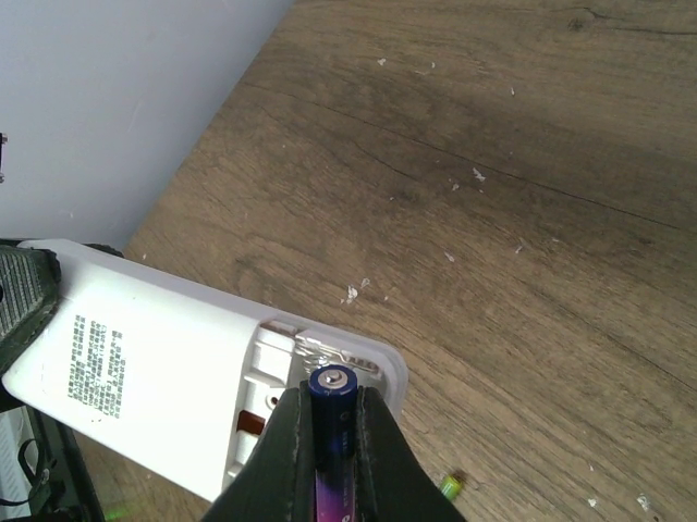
[request] How far away from the viewer does point (612, 484) sit, in centimeters?
[reply] 22.8 centimetres
[request] Point (632, 282) is how far from the camera, in centimeters?
[reply] 25.6 centimetres
[request] Does the camera see point (215, 248) at a greater distance than point (171, 163)? Answer yes or no.
[reply] No
[request] How far is point (474, 369) from me, looking through this camera, in centimeters?
[reply] 28.6 centimetres
[request] In this picture, how far from the camera is point (594, 250), in centimeters?
[reply] 27.3 centimetres
[request] Less than 80 centimetres from the camera: is that where point (125, 174) is? Answer yes or no.
[reply] Yes
